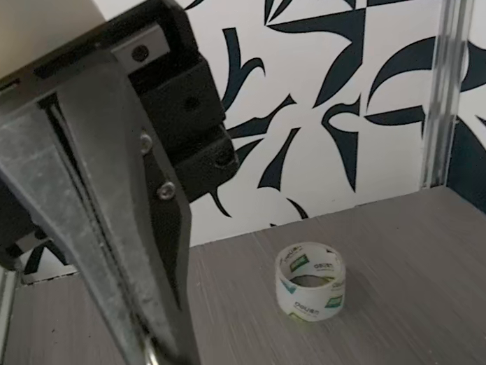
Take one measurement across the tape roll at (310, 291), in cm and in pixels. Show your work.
Real span ≈ 10.0 cm
Edge pixels: (310, 242), (310, 321)
Span in pixels = 321 - 242 = 79 px
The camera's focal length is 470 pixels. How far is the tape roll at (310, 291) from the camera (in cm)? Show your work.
Distance = focal length × real span / span in pixels = 470 × 10.0 / 79 = 59.5 cm
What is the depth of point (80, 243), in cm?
11.3
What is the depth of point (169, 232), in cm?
15.3
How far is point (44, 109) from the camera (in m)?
0.134
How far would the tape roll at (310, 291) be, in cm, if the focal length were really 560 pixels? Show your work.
Distance = focal length × real span / span in pixels = 560 × 10.0 / 79 = 70.9 cm
